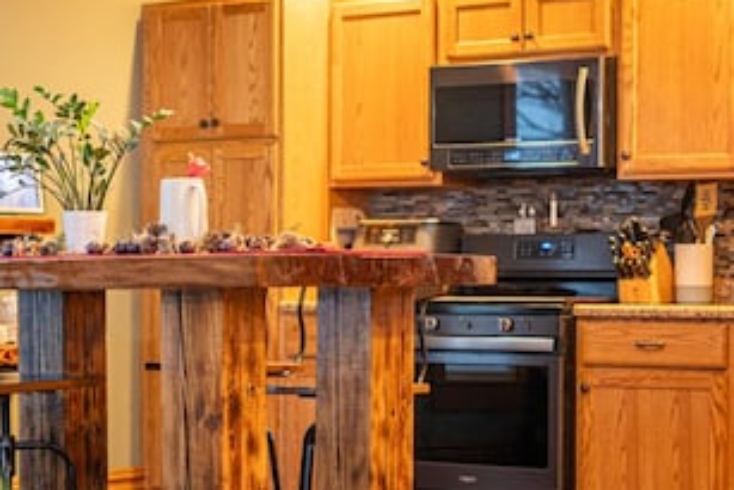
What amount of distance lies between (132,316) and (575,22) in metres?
2.20

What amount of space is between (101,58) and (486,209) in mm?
1675

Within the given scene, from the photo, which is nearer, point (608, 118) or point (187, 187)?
point (187, 187)

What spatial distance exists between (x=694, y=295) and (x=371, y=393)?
317 centimetres

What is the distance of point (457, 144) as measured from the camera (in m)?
7.45

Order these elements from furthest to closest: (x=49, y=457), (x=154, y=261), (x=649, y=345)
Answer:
(x=649, y=345)
(x=49, y=457)
(x=154, y=261)

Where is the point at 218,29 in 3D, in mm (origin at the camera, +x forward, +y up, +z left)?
(7911, 866, 597)

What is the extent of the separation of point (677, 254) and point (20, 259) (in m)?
3.48

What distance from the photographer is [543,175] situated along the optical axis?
7.66 m

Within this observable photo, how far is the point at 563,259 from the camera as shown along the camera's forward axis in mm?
7445

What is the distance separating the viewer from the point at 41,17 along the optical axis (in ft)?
25.1

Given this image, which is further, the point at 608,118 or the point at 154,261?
the point at 608,118

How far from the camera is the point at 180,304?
4.33m

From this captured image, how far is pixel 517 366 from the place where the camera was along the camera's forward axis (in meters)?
7.03

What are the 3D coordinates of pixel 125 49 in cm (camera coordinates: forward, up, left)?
(811, 81, 100)

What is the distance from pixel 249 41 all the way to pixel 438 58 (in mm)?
764

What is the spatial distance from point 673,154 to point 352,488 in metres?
3.14

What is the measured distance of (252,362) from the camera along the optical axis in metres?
4.38

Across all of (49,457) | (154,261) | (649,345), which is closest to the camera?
(154,261)

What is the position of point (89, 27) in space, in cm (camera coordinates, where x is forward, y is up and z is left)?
(790, 88, 112)

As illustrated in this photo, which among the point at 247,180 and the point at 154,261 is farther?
the point at 247,180

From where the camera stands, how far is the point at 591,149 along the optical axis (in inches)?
283

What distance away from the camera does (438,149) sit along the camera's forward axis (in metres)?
7.49
